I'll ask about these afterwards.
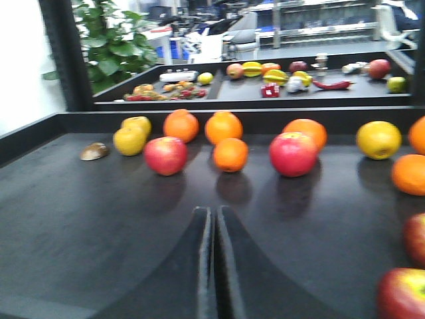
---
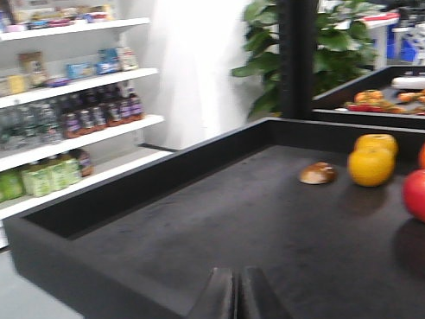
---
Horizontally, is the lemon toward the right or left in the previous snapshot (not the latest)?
Right
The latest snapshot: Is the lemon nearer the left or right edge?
Right
